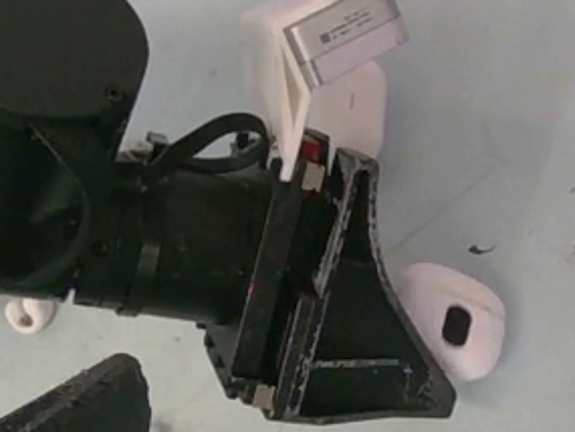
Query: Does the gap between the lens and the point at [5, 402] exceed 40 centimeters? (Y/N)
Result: Y
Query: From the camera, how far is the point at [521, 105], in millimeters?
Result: 424
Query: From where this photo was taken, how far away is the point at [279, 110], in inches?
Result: 11.7
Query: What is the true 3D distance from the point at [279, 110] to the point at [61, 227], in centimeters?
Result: 8.0
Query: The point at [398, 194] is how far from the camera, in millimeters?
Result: 433
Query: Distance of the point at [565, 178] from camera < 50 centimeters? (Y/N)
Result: Y
